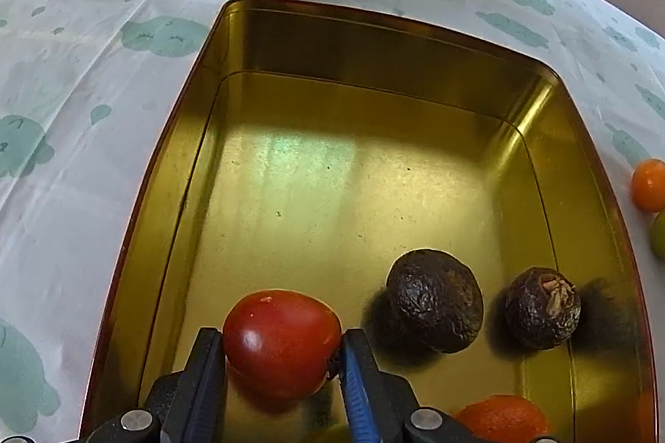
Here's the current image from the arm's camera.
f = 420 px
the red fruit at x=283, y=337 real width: 32 millimeters
